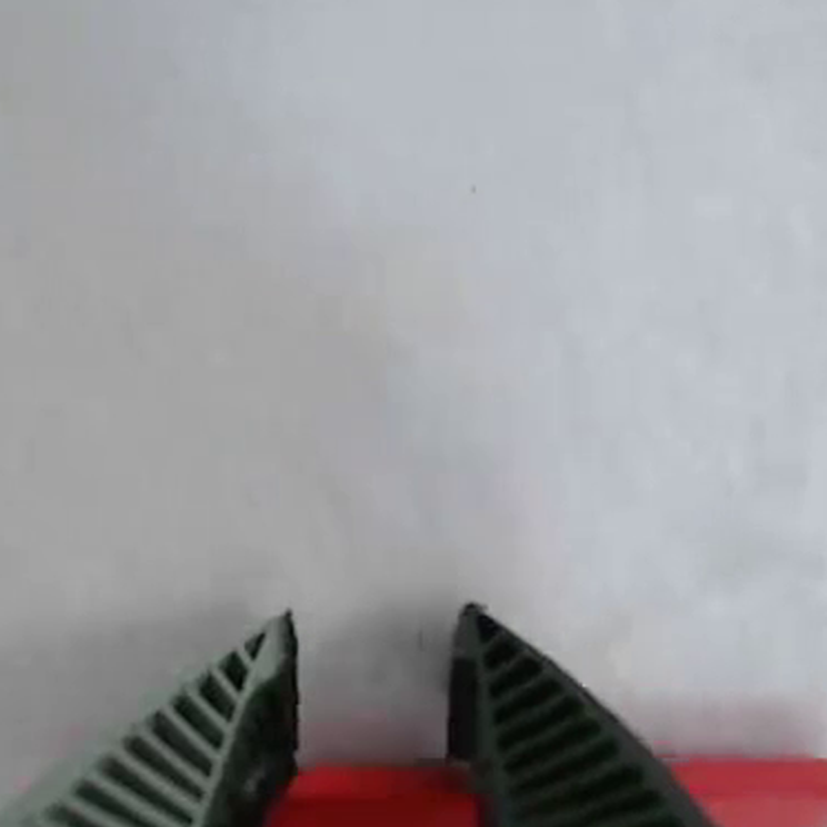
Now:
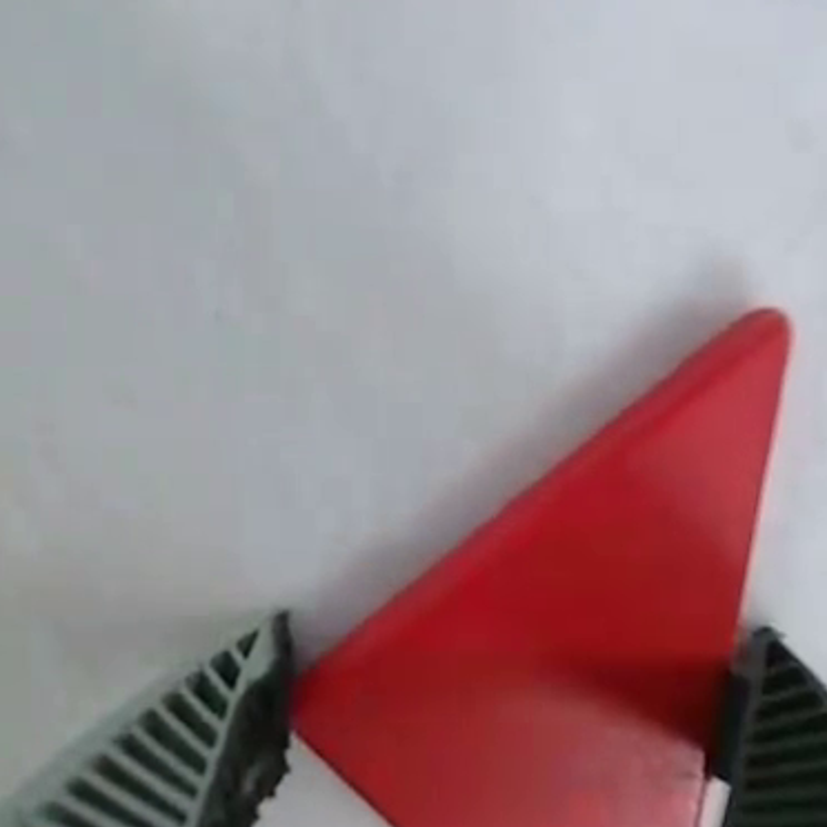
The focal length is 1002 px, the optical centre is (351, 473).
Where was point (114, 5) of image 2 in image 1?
out of view
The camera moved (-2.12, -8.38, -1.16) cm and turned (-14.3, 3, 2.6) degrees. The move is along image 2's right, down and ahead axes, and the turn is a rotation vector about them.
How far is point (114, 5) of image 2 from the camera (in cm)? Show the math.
Same point in image 1: out of view, so can't triangulate
Estimated depth: about 9.5 cm
